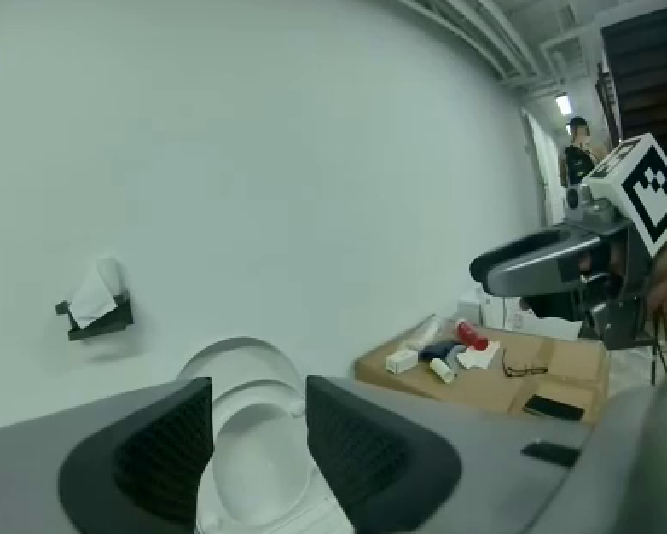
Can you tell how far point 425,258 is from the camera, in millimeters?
~1322 millimeters
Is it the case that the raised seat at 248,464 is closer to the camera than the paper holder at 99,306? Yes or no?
no
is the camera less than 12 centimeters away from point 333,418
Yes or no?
yes
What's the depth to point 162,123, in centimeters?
~57.0 centimeters
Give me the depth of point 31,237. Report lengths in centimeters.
~36.4 centimeters
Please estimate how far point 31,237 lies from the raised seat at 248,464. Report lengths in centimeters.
~81.3 centimeters
